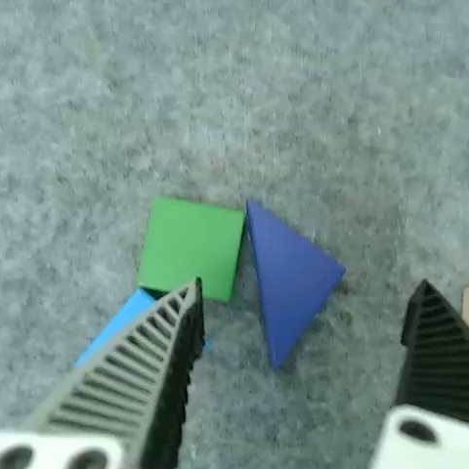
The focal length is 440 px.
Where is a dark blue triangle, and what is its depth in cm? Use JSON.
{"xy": [288, 275], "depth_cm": 16.8}
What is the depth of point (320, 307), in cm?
17.2
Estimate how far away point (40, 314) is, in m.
0.158
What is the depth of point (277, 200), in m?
0.186
